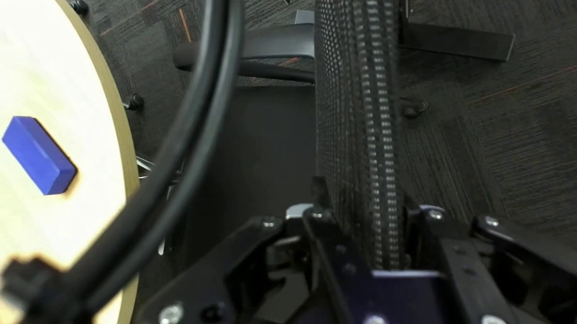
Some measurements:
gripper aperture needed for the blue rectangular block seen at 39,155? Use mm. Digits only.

57

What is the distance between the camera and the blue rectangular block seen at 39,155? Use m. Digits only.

0.467

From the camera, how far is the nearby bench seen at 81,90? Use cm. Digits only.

46.6

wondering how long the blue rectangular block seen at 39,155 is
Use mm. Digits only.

130

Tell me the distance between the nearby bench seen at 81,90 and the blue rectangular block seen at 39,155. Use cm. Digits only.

10.9

